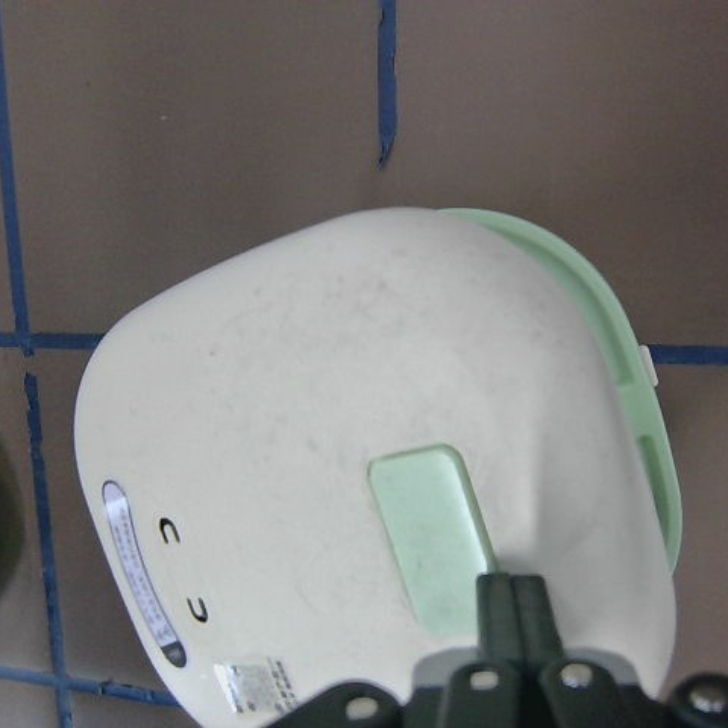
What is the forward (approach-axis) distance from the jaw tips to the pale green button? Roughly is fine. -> 1in in the pointing direction.
